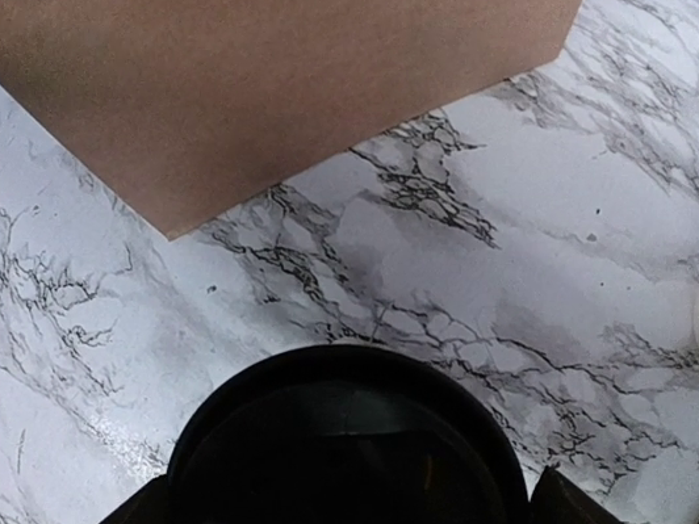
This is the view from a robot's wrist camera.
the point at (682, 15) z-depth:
0.264m.
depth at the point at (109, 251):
0.233m.
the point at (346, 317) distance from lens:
0.215m.
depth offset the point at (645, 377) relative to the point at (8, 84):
0.085m.
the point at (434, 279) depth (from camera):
0.217m.
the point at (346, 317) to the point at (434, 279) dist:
0.046m.
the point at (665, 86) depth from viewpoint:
0.244m.
